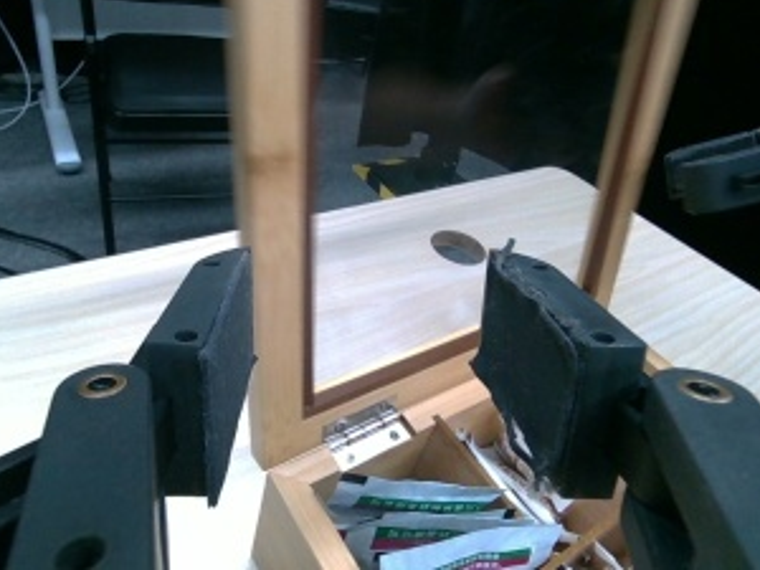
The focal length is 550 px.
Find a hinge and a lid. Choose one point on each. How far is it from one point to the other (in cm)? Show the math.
Hinge: pixel (371, 431), depth ≈ 23.4 cm
Lid: pixel (381, 277), depth ≈ 22.5 cm
Difference across the image ≈ 6.6 cm
Depth difference = 23.4 - 22.5 = 0.9 cm
Total distance = √(difference across the image² + depth difference²) = √(6.6² + 0.9²) = 6.7 cm
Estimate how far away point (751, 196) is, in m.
0.241
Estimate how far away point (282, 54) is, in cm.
16.5
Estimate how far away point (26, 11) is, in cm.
181.2
